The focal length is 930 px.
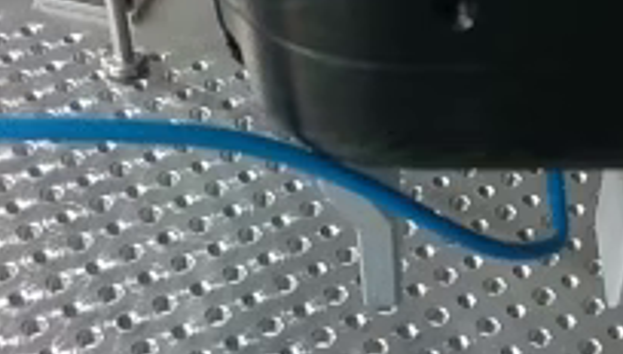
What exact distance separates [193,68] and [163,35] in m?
0.026

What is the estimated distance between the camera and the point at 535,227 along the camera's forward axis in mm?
381

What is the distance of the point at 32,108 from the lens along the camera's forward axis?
419 mm

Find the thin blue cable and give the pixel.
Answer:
(83,126)

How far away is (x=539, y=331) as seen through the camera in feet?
1.139

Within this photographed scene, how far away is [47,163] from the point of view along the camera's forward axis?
39.9 centimetres

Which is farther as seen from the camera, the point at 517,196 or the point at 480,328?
the point at 517,196

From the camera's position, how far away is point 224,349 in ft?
1.113

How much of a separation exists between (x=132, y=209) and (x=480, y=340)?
14.8 centimetres

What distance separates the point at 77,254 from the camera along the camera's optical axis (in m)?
0.367

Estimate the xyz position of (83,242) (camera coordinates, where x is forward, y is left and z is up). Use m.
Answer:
(0.374, 0.087, -0.026)

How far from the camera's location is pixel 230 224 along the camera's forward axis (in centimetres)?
37.9

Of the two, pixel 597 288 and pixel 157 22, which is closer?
pixel 597 288

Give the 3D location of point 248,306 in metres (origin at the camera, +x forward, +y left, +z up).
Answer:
(0.352, 0.023, -0.049)

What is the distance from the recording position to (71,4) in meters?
0.462

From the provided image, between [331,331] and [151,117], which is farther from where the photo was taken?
[151,117]

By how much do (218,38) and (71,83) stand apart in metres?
0.070

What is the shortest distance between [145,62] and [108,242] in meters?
0.105
